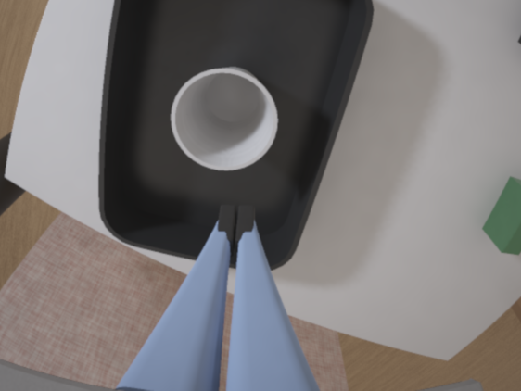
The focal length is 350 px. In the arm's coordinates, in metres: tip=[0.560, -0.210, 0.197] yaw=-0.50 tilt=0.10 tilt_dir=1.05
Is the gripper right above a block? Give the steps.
Block: pixel (515, 216)
Where the gripper would land: (252, 98)
Gap right in the image ≈ 0.308 m
Gap up in the image ≈ -0.111 m
Image right, in the arm's axes = (cos(yaw), sin(yaw)) = (cos(-0.50), sin(-0.50)) = (0.878, -0.479)
Image up, in the arm's axes = (-sin(yaw), cos(yaw)) = (0.479, 0.878)
Move = gap right × image right + gap up × image up = 0.308 × (0.878, -0.479) + (-0.111) × (0.479, 0.878) = (0.217, -0.245) m
New position = tip + move = (0.560, -0.210) + (0.217, -0.245) = (0.777, -0.455) m
Distance to move = √(0.217² + (-0.245)²) = 0.327 m
Lined up (within 0.02 m)? 0.327 ≥ 0.02, so no
